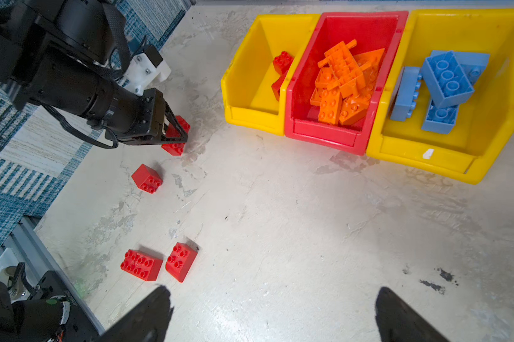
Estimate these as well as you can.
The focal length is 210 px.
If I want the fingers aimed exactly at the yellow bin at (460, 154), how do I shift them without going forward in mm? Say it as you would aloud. right by two hundred seven millimetres / up by eleven millimetres
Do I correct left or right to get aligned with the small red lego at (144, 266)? left
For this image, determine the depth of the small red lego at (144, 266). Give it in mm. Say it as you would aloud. three hundred forty millimetres
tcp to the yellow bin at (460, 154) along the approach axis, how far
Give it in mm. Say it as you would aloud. one hundred fifty-four millimetres
